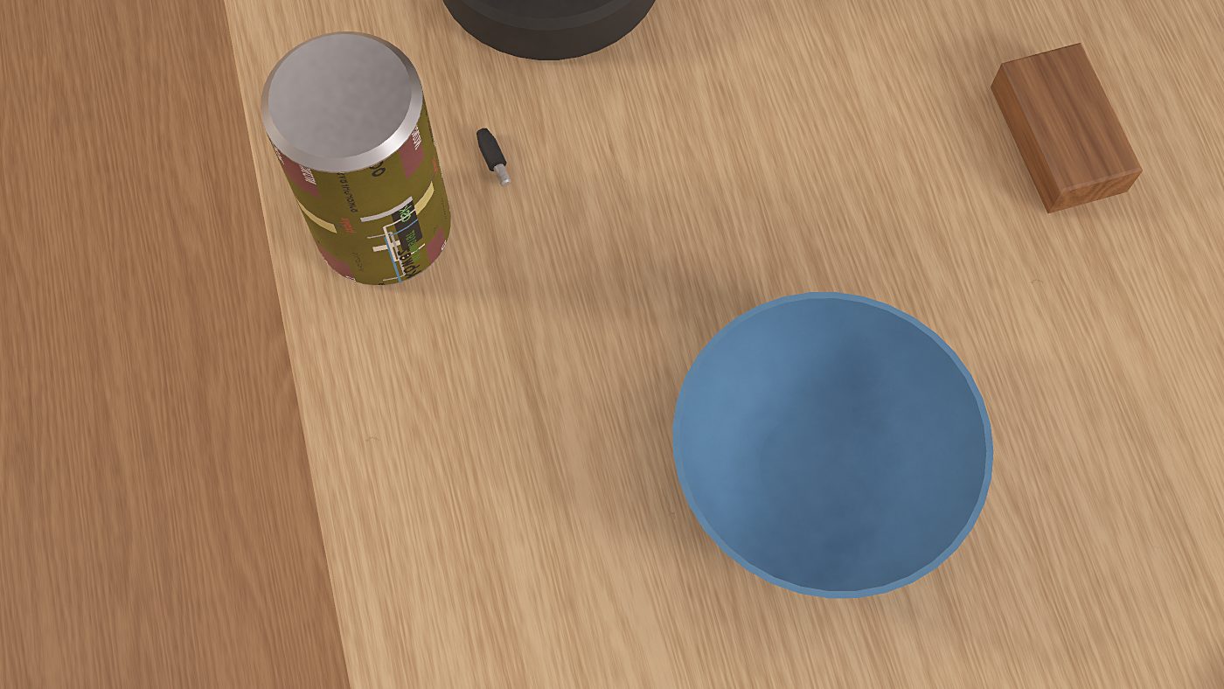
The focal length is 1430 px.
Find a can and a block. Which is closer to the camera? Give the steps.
Can: at (359, 155), depth: about 57.1 cm
Block: at (1065, 128), depth: about 68.7 cm
Comparison: 57.1 < 68.7
Answer: can
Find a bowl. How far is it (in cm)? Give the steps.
Position in the image: (832, 445)
Endpoints: (673, 445), (992, 445)
Size in pixels = 992 - 673 = 319 px
True size: about 13.5 cm
Depth = focal length * true size / size in pixels = 1430 * 13.5 / 319 = 60.5 cm
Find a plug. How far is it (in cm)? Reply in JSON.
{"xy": [493, 156], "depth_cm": 69.8}
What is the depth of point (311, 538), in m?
1.578
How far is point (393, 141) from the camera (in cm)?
57.5
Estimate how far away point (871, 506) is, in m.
0.640
